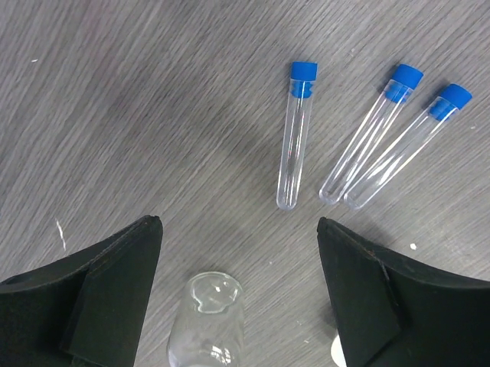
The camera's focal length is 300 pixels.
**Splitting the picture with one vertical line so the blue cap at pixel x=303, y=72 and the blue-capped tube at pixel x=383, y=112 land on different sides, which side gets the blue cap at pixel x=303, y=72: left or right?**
Left.

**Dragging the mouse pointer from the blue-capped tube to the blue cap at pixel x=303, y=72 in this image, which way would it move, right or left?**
Left.

